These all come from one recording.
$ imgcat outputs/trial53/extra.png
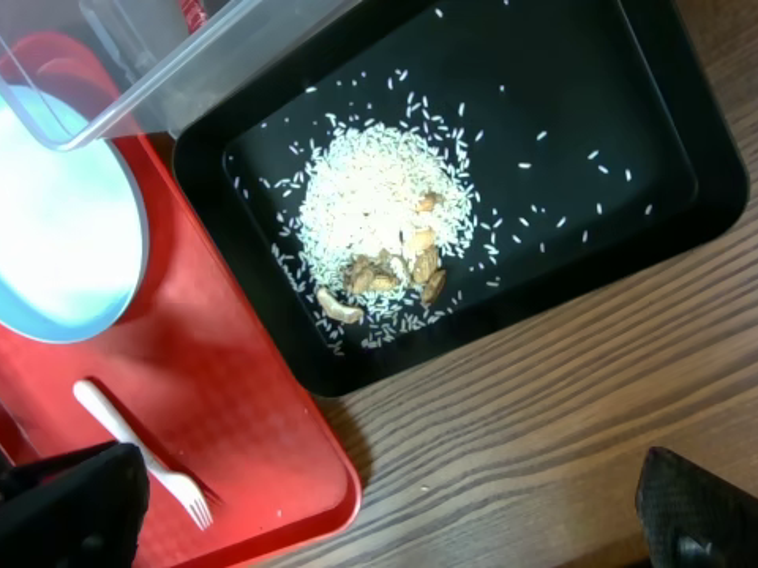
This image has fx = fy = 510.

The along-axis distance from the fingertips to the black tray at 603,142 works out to nine inches.
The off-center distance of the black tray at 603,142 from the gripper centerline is five inches to the right.
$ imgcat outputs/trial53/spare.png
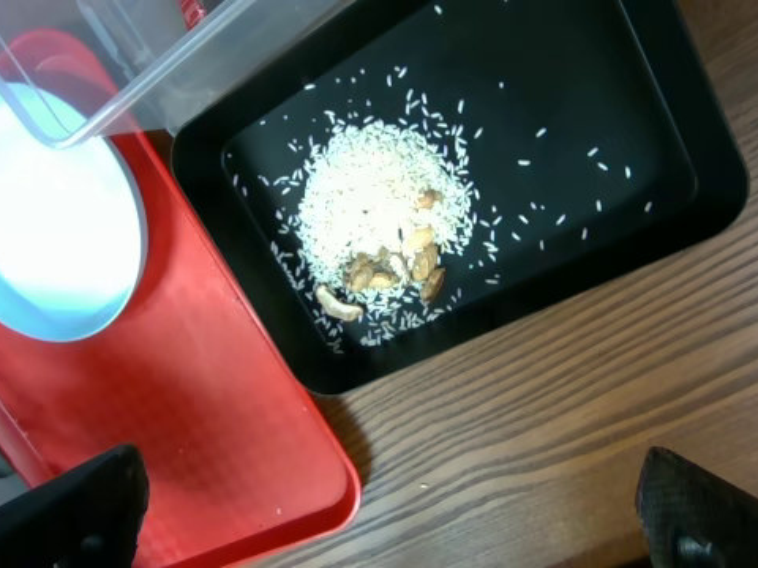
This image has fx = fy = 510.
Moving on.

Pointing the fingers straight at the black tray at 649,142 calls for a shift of five inches to the right and one inch up.
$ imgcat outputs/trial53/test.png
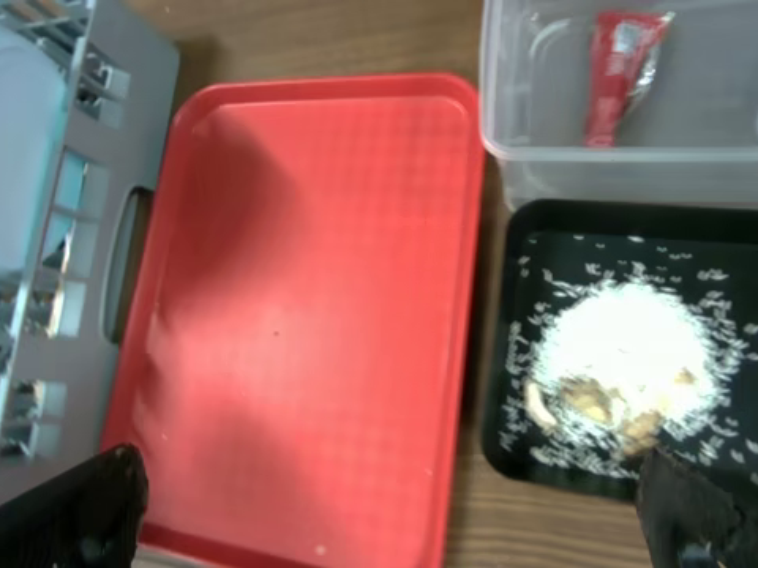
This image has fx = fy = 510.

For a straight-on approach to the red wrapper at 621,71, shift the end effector six inches to the right and two inches up.
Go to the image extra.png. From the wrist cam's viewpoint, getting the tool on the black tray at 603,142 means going up.
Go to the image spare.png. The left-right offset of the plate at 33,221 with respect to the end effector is eleven inches to the left.
